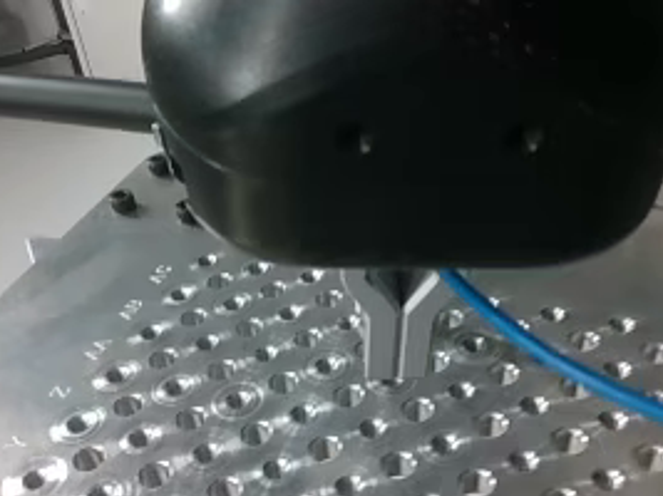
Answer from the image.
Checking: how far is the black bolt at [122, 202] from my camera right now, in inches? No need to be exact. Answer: roughly 12 inches
